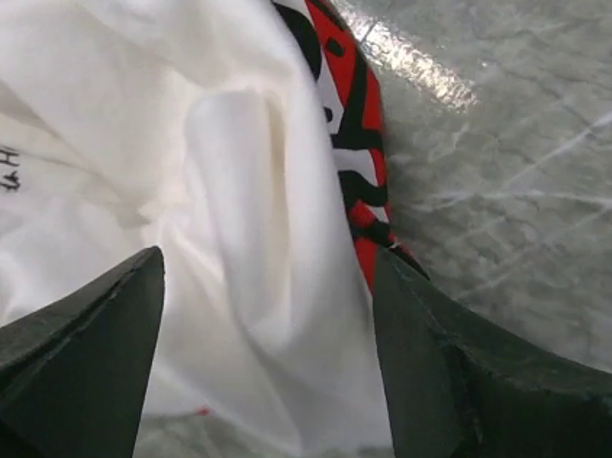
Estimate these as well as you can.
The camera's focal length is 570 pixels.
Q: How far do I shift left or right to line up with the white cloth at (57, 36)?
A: Left 0.070m
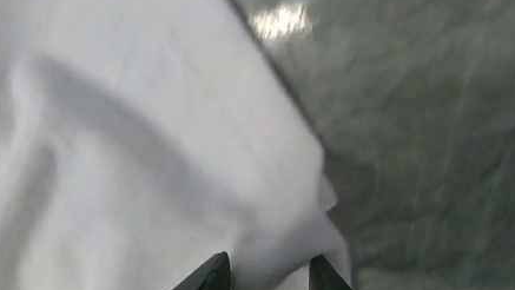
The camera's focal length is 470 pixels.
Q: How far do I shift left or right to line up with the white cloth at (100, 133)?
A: Left 0.058m
